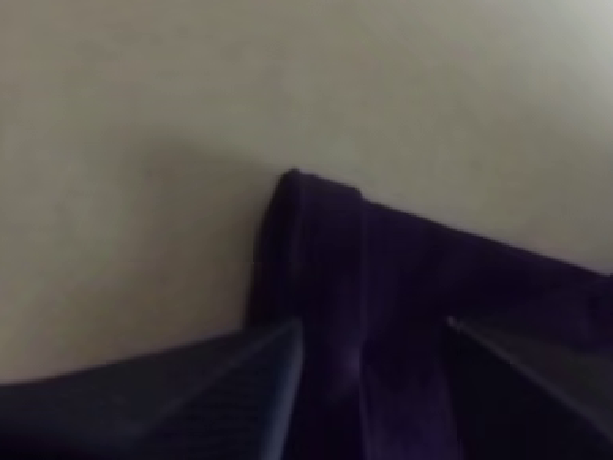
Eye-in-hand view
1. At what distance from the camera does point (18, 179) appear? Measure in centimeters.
It's about 13.2 centimeters away.
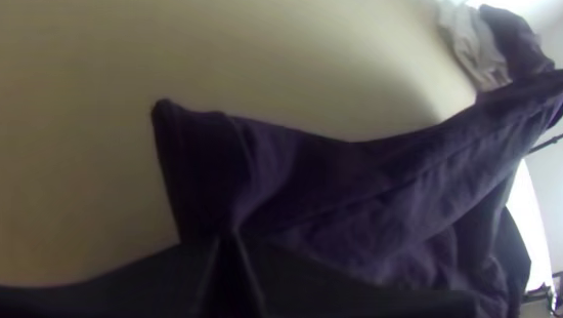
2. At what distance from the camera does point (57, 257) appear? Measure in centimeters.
It's about 16.6 centimeters away.
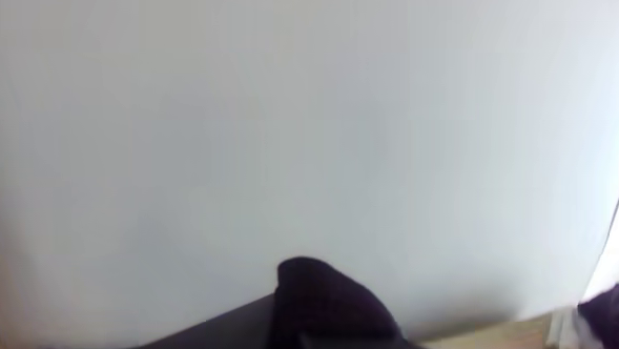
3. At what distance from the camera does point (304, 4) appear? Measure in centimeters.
It's about 53.1 centimeters away.
